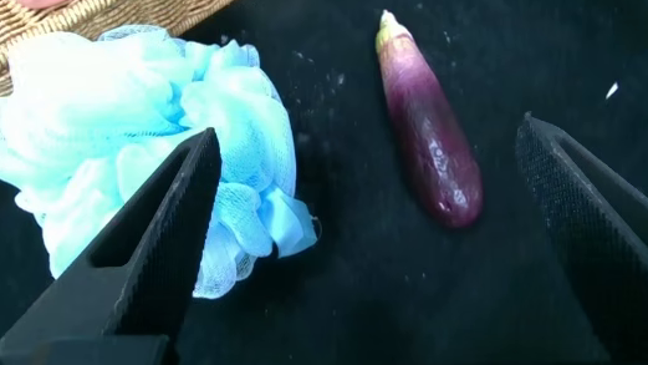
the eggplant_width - 4.0 cm
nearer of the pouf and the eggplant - The pouf
